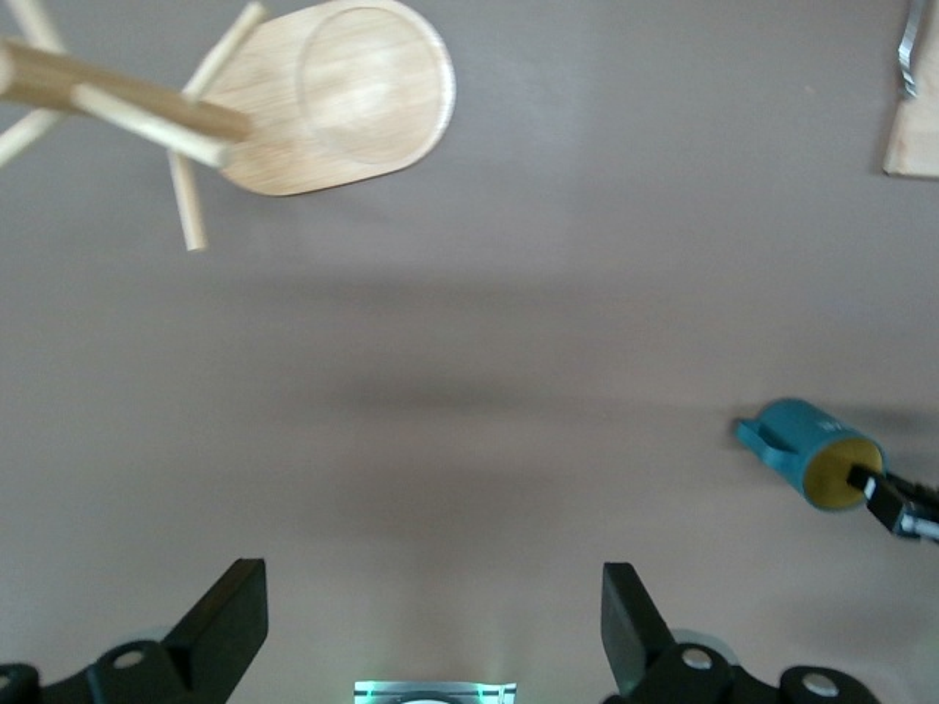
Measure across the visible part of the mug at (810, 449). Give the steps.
Physical size ≈ 7.5 cm
Edges: (786, 478), (837, 420)
Size in the image = sqrt((837 - 786)^2 + (478 - 420)^2) = 77 px
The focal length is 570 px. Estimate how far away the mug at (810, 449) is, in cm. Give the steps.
Distance from the camera = focal length * physical size / size in the image = 570 * 7.5 / 77 = 55.5 cm
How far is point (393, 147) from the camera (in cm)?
48.6
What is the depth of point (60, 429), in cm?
55.6
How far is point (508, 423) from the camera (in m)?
0.581
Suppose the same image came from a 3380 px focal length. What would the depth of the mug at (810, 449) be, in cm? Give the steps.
Distance from the camera = focal length * physical size / size in the image = 3380 * 7.5 / 77 = 329.2 cm
